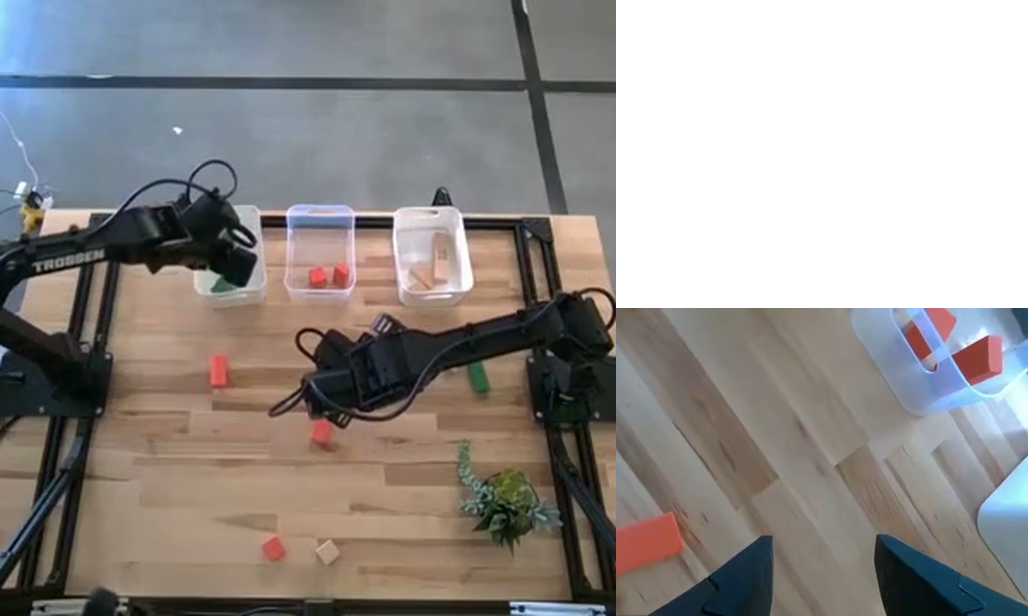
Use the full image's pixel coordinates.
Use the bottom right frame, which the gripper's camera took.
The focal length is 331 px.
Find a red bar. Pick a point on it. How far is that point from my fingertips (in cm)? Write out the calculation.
Where the fingertips would meet: pixel (828, 548), depth ≈ 10.9 cm
Red bar: pixel (630, 547), depth ≈ 22.3 cm
Forward = object depth − fingertip depth = 22.3 − 10.9 = 11.4 cm
Right of the fingertips ≈ -12.3 cm
Down from the fingertips ≈ 1.9 cm
Distance = √(forward² + right² + down²) = √(11.4² + (-12.3)² + 1.9²) = 16.9 cm
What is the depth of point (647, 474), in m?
0.244
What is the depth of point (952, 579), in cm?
7.3
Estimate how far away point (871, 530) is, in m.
0.291
